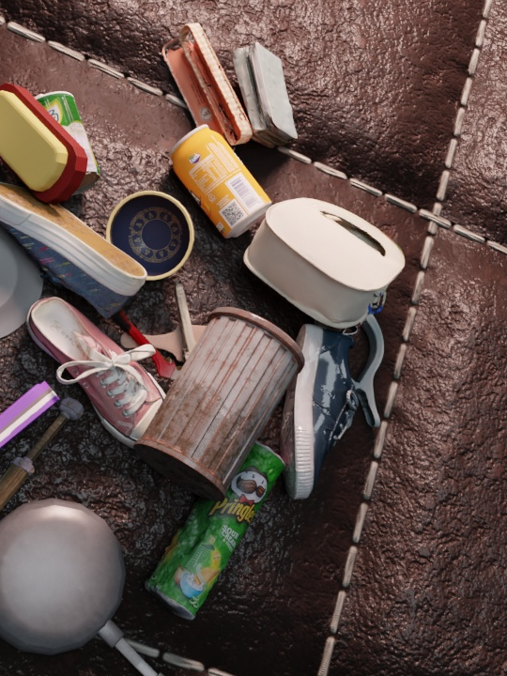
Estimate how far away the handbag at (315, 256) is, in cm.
115.2
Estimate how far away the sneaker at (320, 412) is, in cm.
110.1
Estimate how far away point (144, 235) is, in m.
1.087
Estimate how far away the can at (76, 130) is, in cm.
111.8
